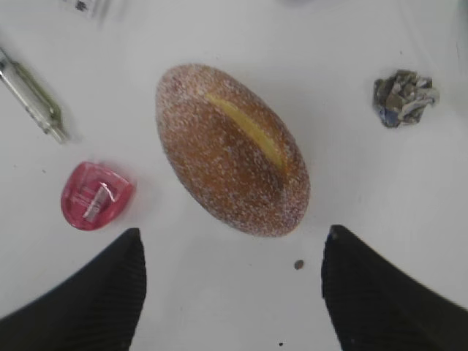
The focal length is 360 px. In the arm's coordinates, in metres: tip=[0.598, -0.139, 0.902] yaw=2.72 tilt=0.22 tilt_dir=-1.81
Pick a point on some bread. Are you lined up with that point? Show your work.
Bread: pixel (230, 150)
Where the gripper would land: (234, 190)
Gap right in the picture ≈ -0.002 m
Gap up in the picture ≈ 0.019 m
Picture right, in the arm's axes = (cos(yaw), sin(yaw)) = (cos(2.72), sin(2.72)) = (-0.912, 0.409)
Picture up, in the arm's axes = (-sin(yaw), cos(yaw)) = (-0.409, -0.912)
Move = gap right × picture right + gap up × picture up = -0.002 × (-0.912, 0.409) + 0.019 × (-0.409, -0.912) = (-0.006, -0.018) m
Goal = tip + move = (0.598, -0.139) + (-0.006, -0.018) = (0.592, -0.157) m
Length of the move = √((-0.006)² + (-0.018)²) = 0.019 m
Lined up (within 0.02 m)? 0.019 < 0.02, so yes
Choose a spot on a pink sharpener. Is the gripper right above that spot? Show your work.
Pink sharpener: pixel (95, 196)
Where the gripper would land: (234, 190)
Gap right in the picture ≈ -0.087 m
Gap up in the picture ≈ -0.018 m
Picture right, in the arm's axes = (cos(yaw), sin(yaw)) = (cos(2.72), sin(2.72)) = (-0.912, 0.409)
Picture up, in the arm's axes = (-sin(yaw), cos(yaw)) = (-0.409, -0.912)
Move = gap right × picture right + gap up × picture up = -0.087 × (-0.912, 0.409) + (-0.018) × (-0.409, -0.912) = (0.087, -0.019) m
Goal = tip + move = (0.598, -0.139) + (0.087, -0.019) = (0.685, -0.158) m
Length of the move = √(0.087² + (-0.019)²) = 0.089 m
Lined up (within 0.02 m)? 0.089 ≥ 0.02, so no
